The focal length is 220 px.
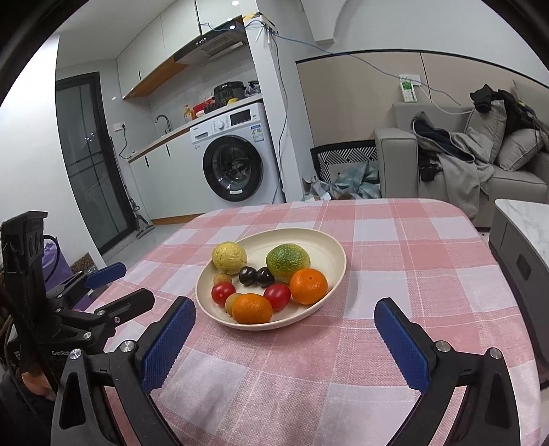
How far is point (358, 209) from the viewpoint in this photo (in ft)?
1.360

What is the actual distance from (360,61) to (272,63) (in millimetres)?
749

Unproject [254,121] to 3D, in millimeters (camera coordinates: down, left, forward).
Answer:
(-635, 127, 1247)

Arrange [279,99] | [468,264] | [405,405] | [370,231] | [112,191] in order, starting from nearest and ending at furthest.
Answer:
[405,405] < [468,264] < [370,231] < [279,99] < [112,191]

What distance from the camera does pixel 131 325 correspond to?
9.78 inches

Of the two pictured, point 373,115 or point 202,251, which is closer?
point 202,251

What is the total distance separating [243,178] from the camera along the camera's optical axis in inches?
61.10

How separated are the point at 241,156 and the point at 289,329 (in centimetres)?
152.8

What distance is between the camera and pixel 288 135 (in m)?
1.259

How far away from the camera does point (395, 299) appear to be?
196 millimetres

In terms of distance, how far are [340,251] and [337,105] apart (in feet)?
5.344

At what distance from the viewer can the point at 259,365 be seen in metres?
0.169

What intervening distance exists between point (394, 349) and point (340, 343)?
0.112m

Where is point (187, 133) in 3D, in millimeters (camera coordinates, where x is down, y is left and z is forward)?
(-726, 698, 1547)

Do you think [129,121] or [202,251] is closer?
[202,251]

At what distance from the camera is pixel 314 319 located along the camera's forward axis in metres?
0.205

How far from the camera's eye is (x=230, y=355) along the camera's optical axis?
0.607 feet

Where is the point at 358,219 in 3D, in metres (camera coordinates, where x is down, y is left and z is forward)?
(-0.008, -0.154, 0.379)

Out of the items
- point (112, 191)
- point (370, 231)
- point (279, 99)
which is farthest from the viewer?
point (112, 191)

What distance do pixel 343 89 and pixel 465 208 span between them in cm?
124.2

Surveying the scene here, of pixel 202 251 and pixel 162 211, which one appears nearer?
pixel 202 251

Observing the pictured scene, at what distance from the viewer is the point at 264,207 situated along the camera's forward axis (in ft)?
1.814

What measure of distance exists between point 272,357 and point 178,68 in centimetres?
252.7
